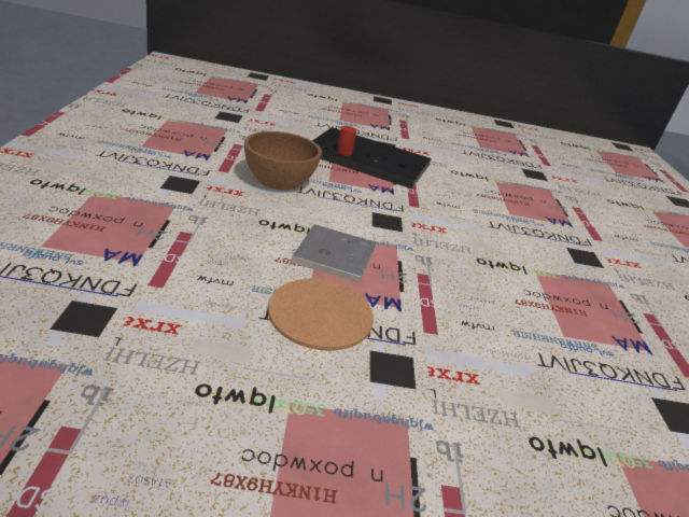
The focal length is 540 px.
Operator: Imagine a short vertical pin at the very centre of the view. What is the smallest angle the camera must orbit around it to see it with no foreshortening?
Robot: 33 deg
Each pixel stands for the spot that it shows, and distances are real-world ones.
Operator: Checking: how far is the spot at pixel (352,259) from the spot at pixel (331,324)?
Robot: 107 mm
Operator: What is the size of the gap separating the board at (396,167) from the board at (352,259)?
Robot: 174 mm
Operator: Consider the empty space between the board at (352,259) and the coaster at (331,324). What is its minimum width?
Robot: 14 mm
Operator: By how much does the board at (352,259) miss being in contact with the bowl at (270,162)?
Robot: 78 mm
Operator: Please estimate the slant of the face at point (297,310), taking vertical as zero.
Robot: 90 deg
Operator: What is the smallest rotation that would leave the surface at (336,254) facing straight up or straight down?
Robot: 0 deg
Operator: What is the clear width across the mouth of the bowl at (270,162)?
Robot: 84 mm
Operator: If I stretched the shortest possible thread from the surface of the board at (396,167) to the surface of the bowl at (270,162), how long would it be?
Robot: 57 mm
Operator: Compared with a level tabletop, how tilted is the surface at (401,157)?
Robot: 0 deg
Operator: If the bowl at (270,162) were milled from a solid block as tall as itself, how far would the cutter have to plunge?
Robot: 43 mm
